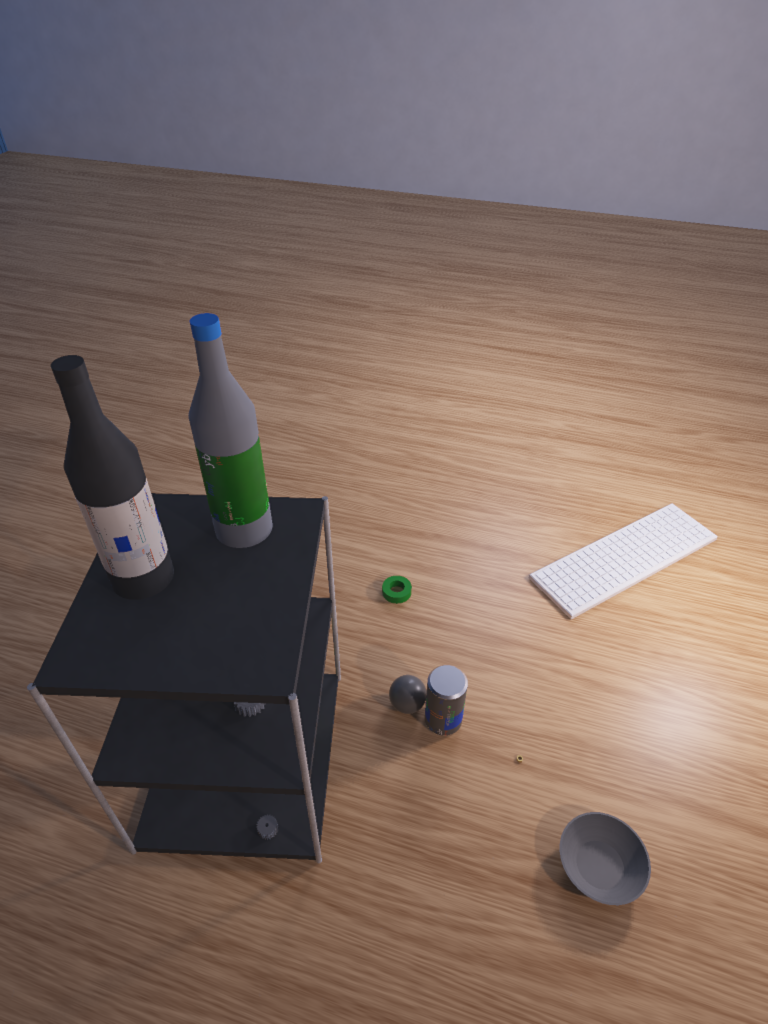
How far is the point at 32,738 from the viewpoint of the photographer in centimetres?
117.1

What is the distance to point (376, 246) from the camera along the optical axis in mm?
2772

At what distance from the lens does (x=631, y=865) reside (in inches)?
39.78

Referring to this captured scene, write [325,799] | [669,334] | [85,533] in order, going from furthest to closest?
1. [669,334]
2. [85,533]
3. [325,799]

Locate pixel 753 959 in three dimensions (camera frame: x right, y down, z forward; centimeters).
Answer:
(50.5, 61.2, 93.1)

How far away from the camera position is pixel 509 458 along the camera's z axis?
1.746 meters

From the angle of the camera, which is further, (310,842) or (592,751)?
(592,751)

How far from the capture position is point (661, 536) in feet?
4.965

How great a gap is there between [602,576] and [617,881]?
60.0 cm

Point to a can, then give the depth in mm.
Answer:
[445, 699], 1096 mm

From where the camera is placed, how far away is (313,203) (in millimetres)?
3147

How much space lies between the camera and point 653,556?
1468 mm

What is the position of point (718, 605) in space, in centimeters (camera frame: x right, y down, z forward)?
(68.3, 19.1, 139.0)

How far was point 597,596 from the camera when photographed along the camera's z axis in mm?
1387

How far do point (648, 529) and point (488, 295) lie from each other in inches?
48.93

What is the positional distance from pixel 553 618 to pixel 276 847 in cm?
67.2

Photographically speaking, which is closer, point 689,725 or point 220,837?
point 220,837

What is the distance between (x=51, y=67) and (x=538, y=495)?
3.444 m
